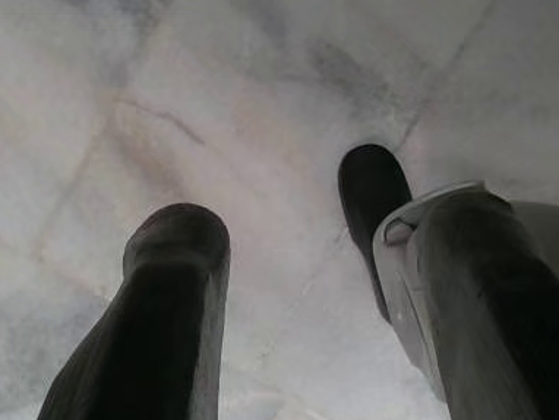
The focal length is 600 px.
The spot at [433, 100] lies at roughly 591 millimetres from the camera.
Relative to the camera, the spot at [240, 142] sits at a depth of 605 millimetres.
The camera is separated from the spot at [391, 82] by 592 millimetres.
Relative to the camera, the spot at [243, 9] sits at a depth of 595 millimetres.
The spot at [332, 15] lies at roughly 590 millimetres from the camera.
